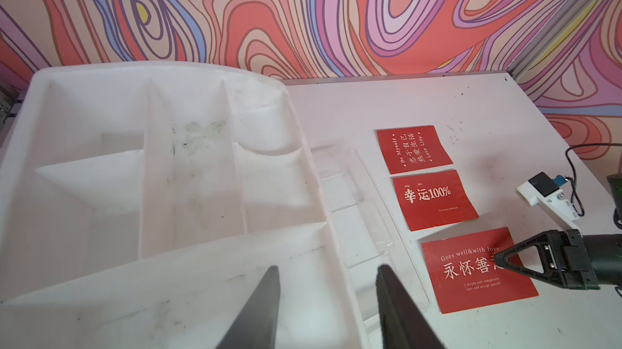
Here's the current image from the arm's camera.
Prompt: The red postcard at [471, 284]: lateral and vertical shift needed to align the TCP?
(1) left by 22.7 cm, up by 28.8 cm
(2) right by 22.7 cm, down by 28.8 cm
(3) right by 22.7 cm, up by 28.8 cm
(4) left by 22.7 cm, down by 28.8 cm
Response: (2)

